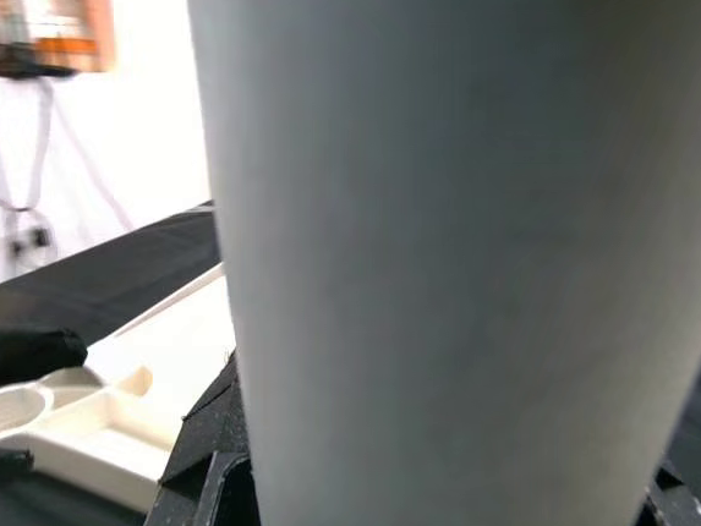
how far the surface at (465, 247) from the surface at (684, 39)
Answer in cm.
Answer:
2.2 cm
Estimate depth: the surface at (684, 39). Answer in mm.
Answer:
36 mm
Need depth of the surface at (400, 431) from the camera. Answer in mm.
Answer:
50 mm
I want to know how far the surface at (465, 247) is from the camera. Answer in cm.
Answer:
4.1 cm
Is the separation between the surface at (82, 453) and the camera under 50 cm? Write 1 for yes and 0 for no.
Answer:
1
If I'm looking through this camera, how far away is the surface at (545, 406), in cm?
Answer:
4.8 cm
